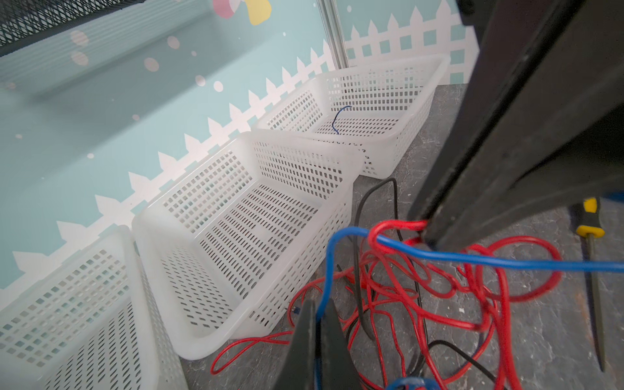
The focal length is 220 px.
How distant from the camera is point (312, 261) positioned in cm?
27.1

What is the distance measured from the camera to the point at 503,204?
0.238ft

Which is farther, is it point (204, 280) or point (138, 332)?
point (204, 280)

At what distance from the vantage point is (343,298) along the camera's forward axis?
0.264 m

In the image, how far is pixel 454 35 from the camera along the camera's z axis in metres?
0.498

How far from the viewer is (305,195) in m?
0.405

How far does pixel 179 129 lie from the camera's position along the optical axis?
17.85 inches

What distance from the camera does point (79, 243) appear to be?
38.4 centimetres

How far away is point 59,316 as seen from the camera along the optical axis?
34.5 centimetres

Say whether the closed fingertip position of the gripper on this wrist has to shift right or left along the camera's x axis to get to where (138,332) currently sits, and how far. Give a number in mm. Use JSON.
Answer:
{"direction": "left", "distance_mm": 165}

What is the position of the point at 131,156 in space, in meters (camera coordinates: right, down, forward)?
(-0.347, -0.054, 0.409)

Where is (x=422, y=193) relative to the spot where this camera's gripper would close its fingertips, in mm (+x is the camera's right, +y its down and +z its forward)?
(38, -49, -16)

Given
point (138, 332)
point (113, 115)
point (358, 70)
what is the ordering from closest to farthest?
1. point (138, 332)
2. point (113, 115)
3. point (358, 70)

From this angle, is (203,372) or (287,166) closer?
(203,372)

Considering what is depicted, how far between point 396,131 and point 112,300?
0.533 m

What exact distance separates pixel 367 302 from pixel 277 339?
0.115 meters

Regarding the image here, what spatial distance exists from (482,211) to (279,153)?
0.365 m

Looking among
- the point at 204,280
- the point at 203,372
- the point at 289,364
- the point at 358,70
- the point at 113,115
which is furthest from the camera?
the point at 358,70

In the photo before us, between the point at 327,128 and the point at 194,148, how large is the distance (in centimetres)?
32.0

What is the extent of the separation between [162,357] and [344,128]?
49.1 centimetres

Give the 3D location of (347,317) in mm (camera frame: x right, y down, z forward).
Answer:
(35, 138, 248)

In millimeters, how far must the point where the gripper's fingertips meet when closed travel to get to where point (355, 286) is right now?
181

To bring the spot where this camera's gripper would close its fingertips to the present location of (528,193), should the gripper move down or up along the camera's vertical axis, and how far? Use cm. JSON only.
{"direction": "up", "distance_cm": 4.9}

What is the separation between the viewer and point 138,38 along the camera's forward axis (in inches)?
15.09

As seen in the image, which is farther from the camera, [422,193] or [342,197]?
[342,197]

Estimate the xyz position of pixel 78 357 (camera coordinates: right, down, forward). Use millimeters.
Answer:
(-369, 247, 340)

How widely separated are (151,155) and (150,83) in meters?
0.127
